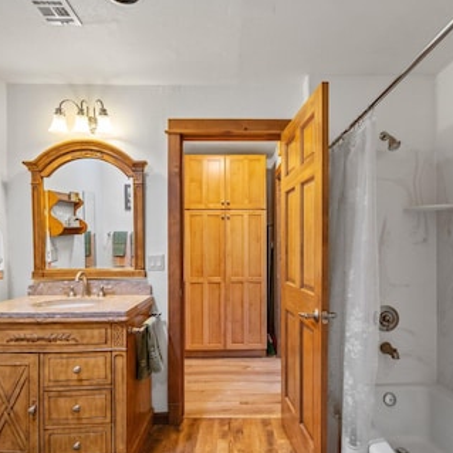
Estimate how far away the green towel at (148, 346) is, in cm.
204.1
